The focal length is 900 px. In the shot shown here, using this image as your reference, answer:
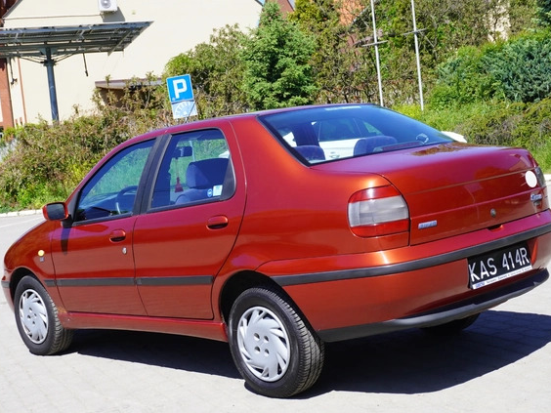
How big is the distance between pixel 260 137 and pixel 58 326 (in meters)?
2.77

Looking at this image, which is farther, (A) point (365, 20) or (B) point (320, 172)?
(A) point (365, 20)

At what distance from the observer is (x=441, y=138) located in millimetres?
5989

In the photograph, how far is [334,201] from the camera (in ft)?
15.9

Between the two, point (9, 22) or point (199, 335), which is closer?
point (199, 335)

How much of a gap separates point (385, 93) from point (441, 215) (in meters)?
25.7

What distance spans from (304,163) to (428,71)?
2691 cm

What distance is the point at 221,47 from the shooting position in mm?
31553

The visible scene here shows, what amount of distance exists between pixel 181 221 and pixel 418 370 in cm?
178

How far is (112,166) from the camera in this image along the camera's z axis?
6.84 meters

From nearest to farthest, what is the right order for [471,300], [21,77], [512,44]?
1. [471,300]
2. [512,44]
3. [21,77]

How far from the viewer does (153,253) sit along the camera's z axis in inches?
234

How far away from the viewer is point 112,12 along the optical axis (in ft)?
153

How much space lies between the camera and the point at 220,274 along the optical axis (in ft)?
17.8

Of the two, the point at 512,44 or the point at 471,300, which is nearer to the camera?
the point at 471,300

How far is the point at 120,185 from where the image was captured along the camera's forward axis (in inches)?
262

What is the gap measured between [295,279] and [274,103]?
918 inches

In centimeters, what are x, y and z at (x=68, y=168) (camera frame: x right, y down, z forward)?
(-593, -109, 2581)

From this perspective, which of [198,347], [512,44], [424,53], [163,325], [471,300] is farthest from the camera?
[424,53]

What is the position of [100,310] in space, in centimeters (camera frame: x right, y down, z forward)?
(-130, 77, 665)

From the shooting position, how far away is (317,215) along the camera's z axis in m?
4.93

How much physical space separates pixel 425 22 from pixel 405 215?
31.3 meters

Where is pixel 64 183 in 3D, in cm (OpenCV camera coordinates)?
(-602, -67, 2575)
